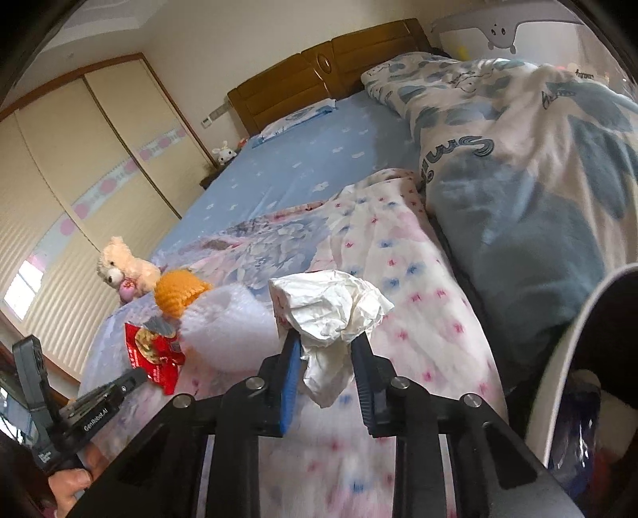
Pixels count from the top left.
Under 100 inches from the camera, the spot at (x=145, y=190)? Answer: yes
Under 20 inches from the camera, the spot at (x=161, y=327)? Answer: yes
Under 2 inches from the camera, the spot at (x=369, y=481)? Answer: no
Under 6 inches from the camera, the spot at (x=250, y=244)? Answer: no
